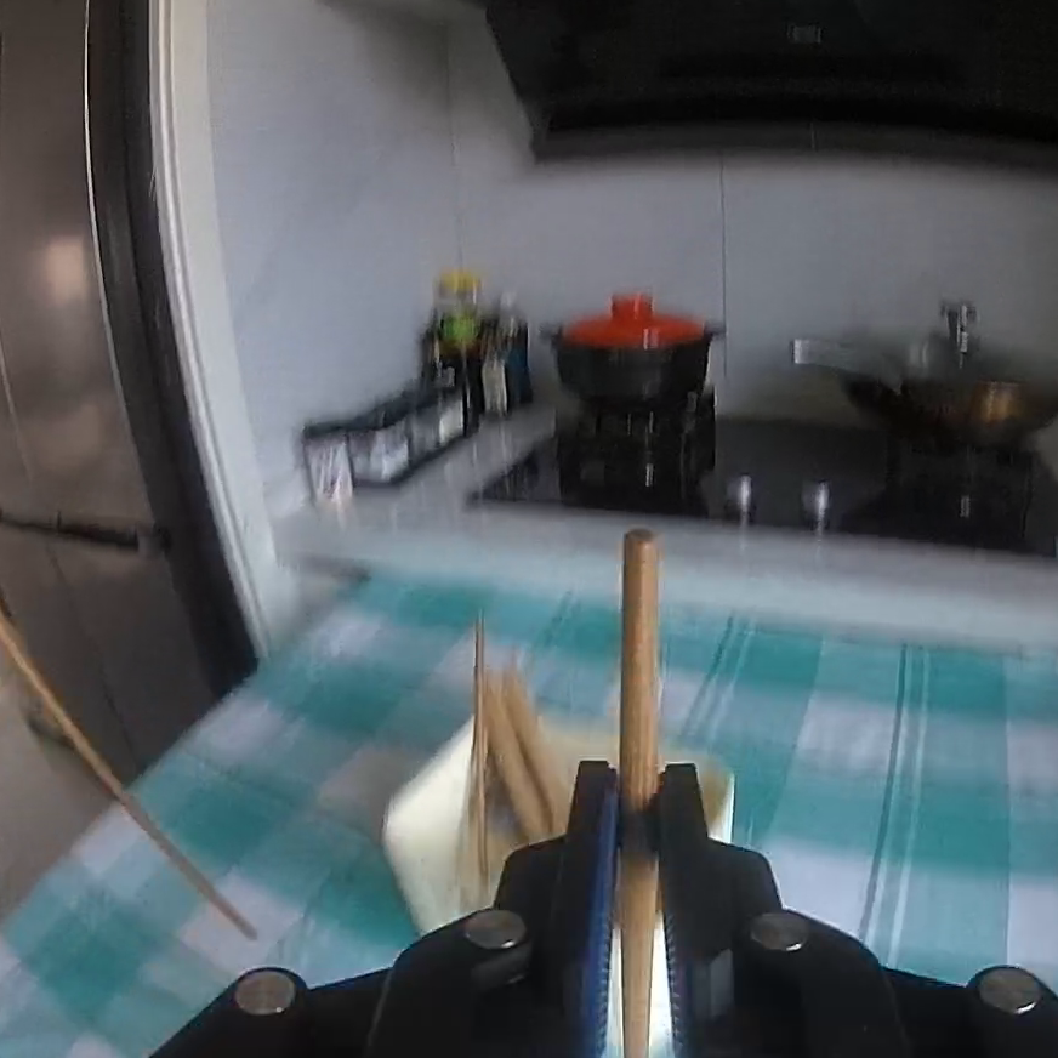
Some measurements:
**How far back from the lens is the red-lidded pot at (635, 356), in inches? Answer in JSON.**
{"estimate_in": 35.4}

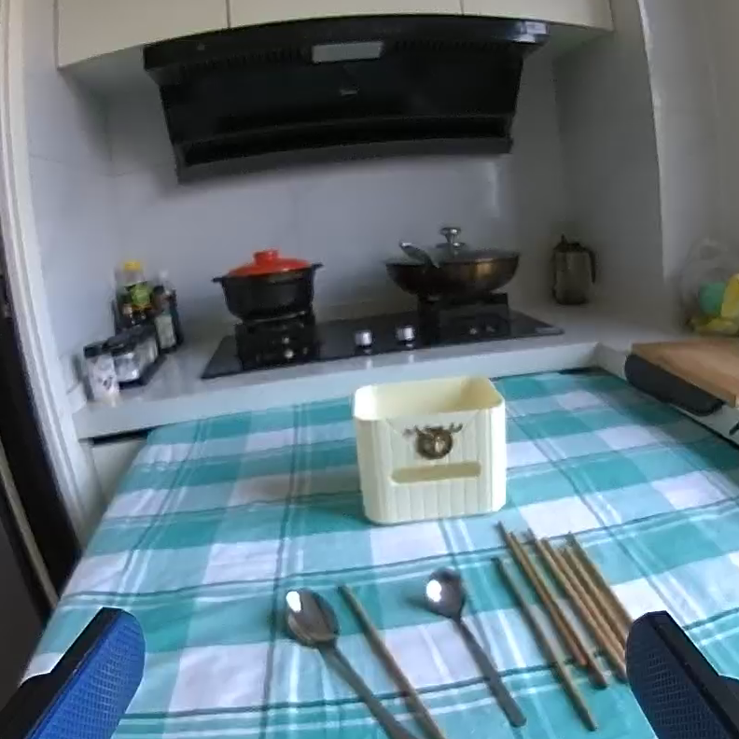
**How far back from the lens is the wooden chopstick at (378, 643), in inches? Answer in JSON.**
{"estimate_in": 17.9}

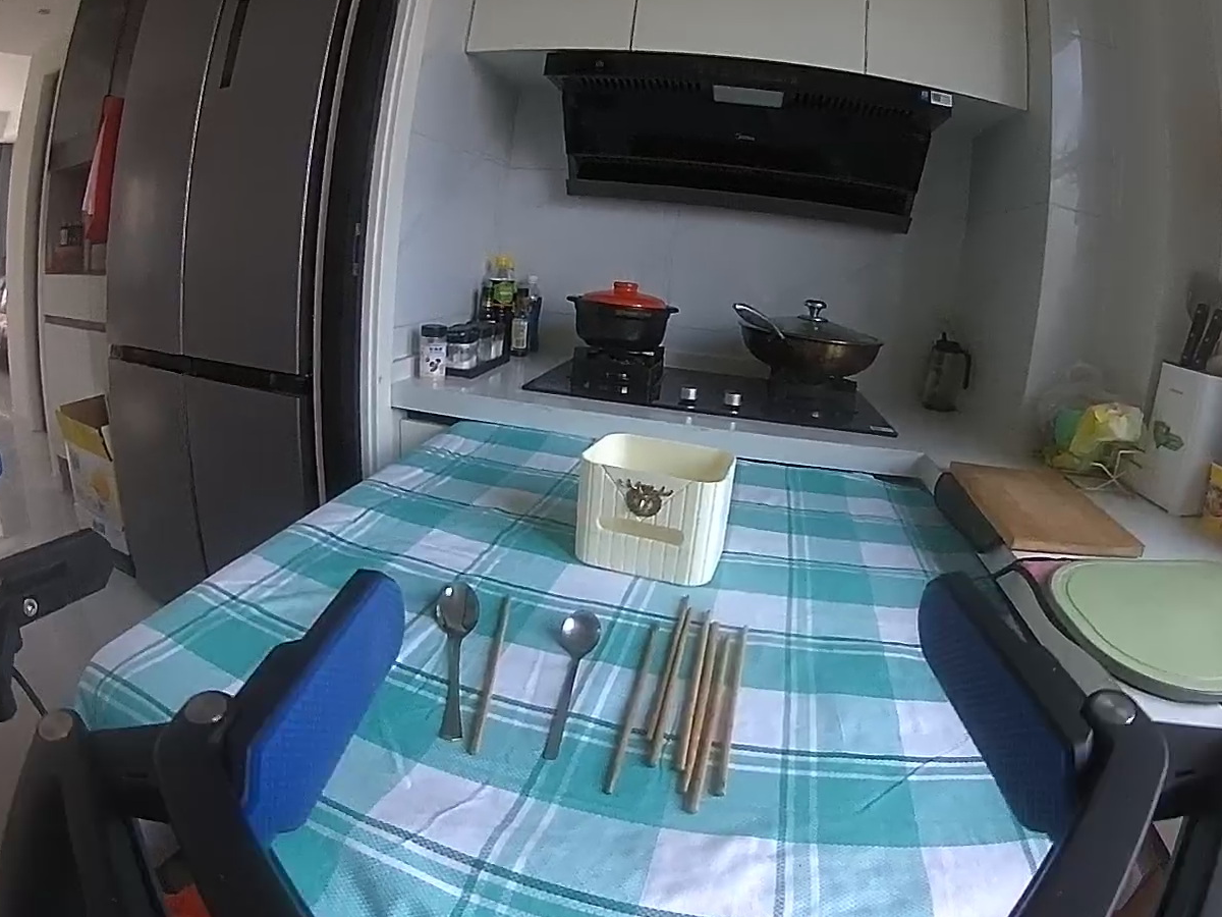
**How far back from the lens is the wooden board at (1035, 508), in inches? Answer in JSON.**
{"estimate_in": 29.2}

